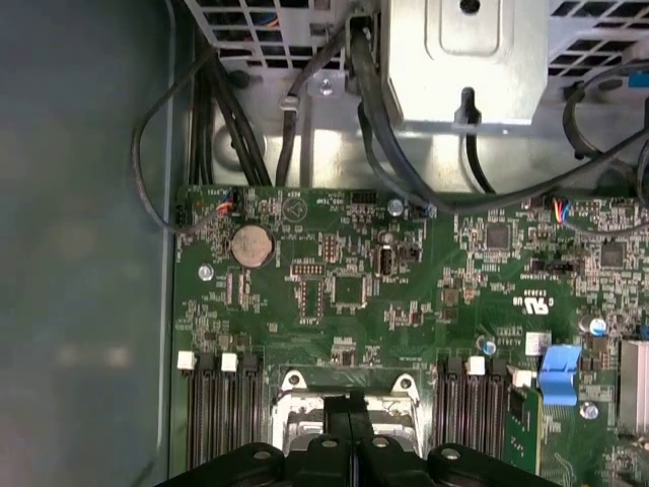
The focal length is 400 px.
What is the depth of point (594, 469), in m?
0.200
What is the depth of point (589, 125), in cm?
21.5
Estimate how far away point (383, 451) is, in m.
0.103
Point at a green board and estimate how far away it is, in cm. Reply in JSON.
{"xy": [363, 294], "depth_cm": 20.2}
